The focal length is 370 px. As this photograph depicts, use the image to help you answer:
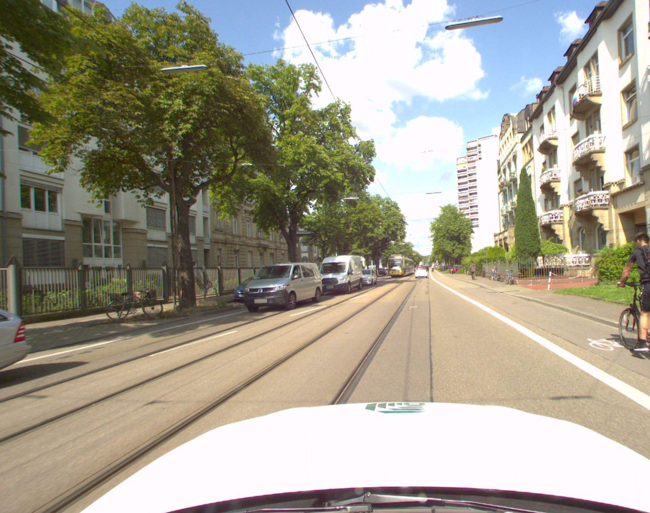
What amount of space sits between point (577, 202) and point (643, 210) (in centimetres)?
443

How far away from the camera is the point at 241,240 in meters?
42.9

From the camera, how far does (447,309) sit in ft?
39.0

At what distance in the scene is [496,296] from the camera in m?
15.9

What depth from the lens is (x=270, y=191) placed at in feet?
81.5

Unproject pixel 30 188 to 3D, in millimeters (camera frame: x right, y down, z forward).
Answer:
(-16588, -3820, 24763)

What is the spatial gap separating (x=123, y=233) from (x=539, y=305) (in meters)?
27.0

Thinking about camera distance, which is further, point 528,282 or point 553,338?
point 528,282

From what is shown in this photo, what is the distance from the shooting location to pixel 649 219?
1592 cm

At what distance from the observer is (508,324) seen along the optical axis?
328 inches

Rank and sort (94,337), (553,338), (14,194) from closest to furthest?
(553,338), (94,337), (14,194)

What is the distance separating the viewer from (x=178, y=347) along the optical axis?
8.47 meters

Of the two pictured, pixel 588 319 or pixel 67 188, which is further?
pixel 67 188

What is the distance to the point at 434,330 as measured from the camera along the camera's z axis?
8313 millimetres

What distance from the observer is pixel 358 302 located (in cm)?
1601

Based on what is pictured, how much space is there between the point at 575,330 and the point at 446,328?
113 inches

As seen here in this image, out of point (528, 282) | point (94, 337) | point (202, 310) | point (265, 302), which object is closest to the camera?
point (94, 337)

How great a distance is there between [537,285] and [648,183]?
7415 millimetres

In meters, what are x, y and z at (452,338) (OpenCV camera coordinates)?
(2.64, 1.67, 7.13)

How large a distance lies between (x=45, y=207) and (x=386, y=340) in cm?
2301

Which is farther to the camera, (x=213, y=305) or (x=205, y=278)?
(x=205, y=278)

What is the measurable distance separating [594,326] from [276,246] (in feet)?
151

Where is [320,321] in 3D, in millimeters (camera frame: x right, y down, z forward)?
(-47, 1890, 10824)
